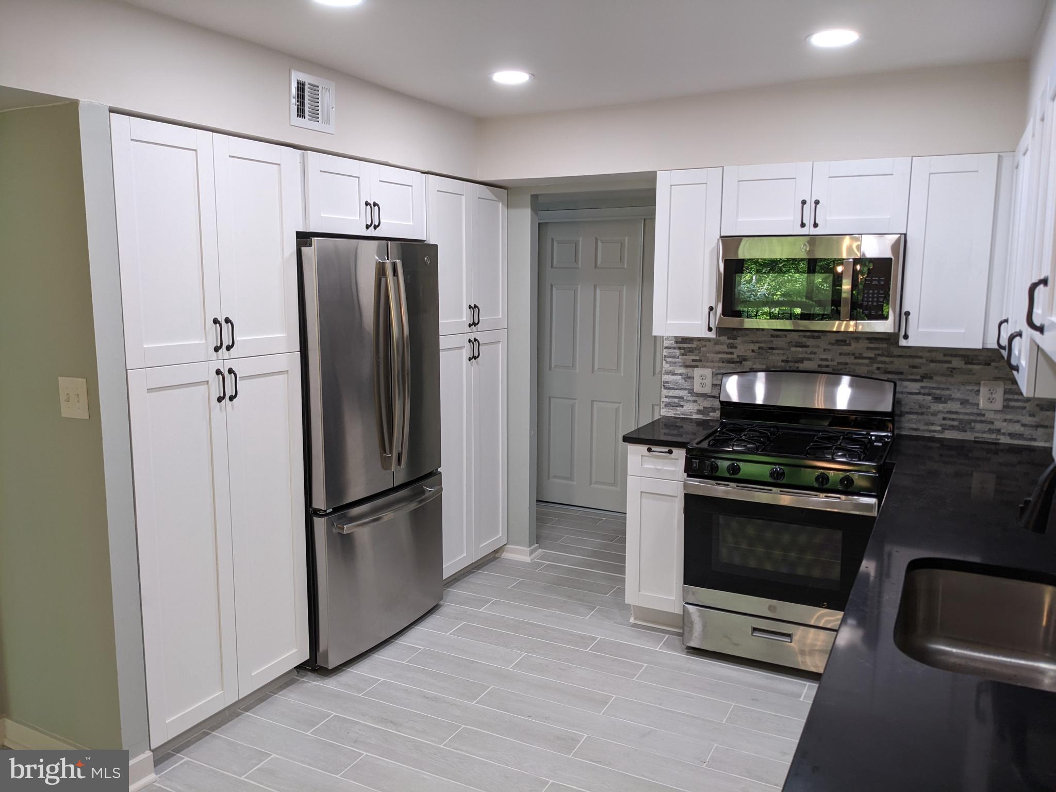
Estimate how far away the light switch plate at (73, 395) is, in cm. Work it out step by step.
Opposite edges: (72, 377), (75, 418)
True size ~ 12.7 cm
Size in the image = sqrt((75 - 72)**2 + (418 - 377)**2) = 41 px
Focal length ~ 820 px
Depth = focal length * true size / size in the image = 820 * 12.7 / 41 = 254.0 cm
